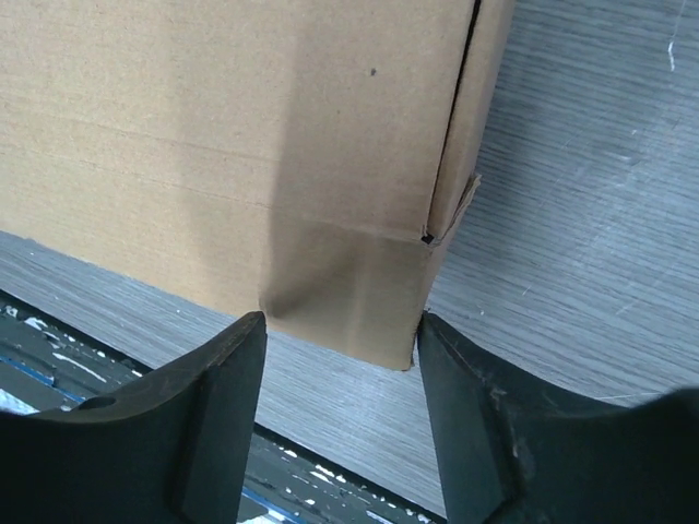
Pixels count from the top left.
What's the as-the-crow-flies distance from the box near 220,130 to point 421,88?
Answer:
~5.9 cm
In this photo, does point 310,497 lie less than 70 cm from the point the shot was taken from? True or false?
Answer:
true
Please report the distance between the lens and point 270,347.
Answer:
~23.5 cm
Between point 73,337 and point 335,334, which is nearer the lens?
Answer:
point 335,334
